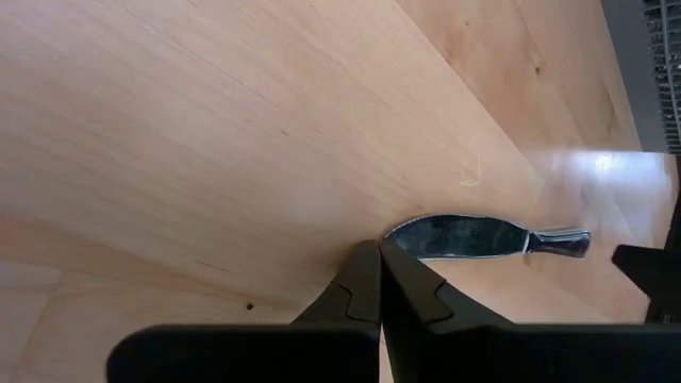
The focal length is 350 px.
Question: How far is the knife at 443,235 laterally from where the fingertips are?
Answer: Right 28 mm

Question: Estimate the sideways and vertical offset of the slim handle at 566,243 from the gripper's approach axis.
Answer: Right 126 mm, then down 43 mm

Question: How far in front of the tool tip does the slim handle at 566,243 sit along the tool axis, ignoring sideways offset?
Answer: 90 mm

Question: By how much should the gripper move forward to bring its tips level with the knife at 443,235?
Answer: 22 mm

